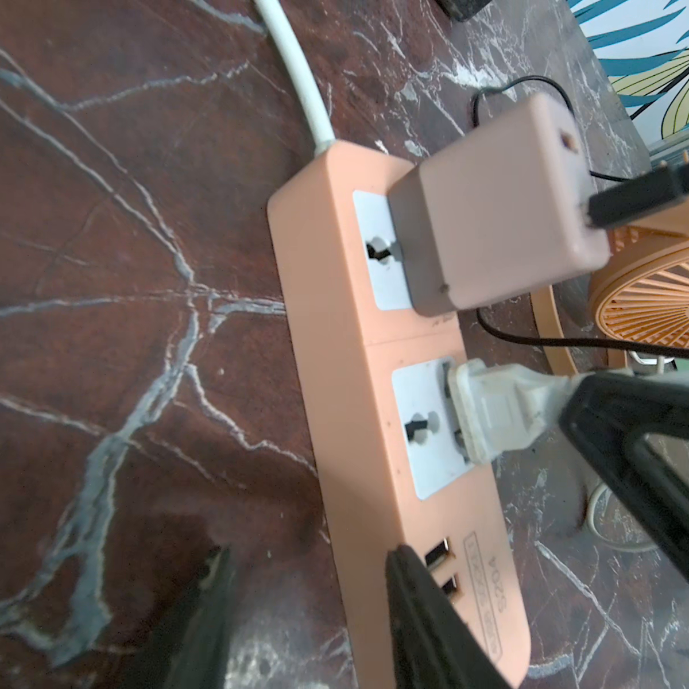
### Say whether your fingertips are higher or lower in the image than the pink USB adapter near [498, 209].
Lower.

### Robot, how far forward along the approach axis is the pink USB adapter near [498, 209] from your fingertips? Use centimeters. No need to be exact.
4

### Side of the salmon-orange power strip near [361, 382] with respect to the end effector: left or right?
right

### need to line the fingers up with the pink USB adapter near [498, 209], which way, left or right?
right

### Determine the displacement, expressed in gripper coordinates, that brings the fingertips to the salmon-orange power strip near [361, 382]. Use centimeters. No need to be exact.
right: 1 / up: 3 / forward: 3

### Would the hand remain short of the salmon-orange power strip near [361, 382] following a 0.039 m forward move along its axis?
No.

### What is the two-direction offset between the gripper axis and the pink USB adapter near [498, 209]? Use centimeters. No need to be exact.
right: 5 / up: 7

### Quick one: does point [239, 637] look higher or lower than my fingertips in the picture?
Lower.

